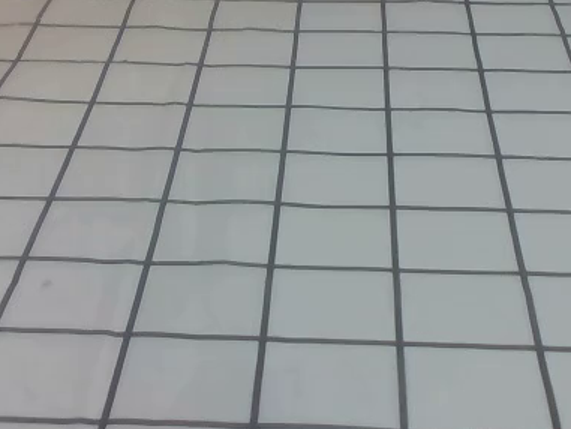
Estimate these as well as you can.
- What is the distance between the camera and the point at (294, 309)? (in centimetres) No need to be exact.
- 32 centimetres
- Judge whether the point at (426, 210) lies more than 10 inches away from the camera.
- Yes
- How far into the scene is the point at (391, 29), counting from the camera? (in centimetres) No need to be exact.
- 50 centimetres
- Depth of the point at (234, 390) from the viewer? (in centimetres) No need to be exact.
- 29 centimetres
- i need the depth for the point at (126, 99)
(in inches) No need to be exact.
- 17 inches
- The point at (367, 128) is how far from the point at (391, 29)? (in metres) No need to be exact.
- 0.10 metres
